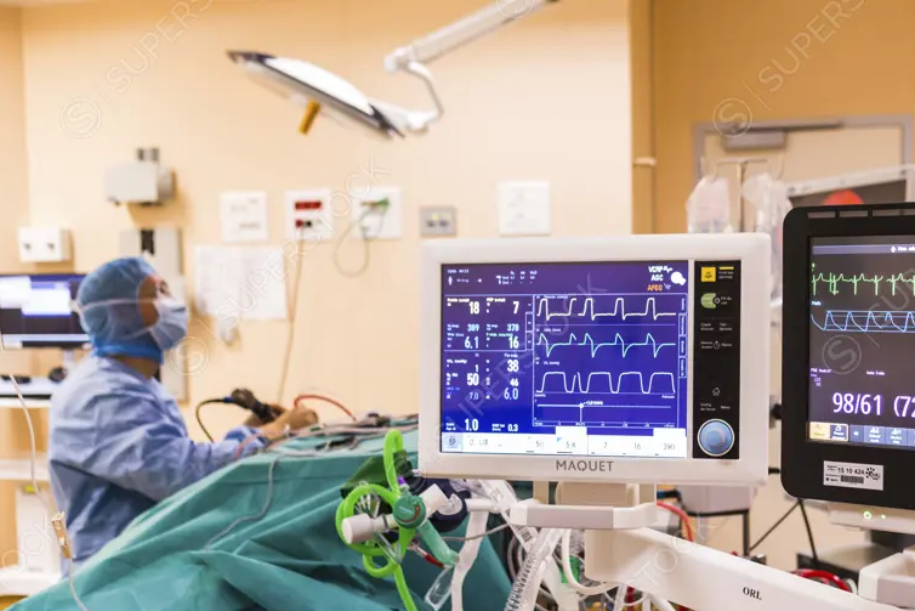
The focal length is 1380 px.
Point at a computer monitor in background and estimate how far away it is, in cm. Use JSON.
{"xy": [38, 311], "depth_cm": 365.2}
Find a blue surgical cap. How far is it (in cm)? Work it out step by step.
Position in the image: (118, 309)
Edge pixels: (108, 261), (125, 355)
Size in pixels = sqrt((125 - 108)**2 + (355 - 261)**2) = 96 px
Actual size ~ 18.3 cm
Distance = focal length * actual size / size in pixels = 1380 * 18.3 / 96 = 263.1 cm
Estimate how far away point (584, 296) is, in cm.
148.9
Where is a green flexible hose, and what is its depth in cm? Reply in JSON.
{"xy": [398, 560], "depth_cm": 168.5}
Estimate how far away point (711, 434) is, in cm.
147.0
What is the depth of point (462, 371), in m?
1.52
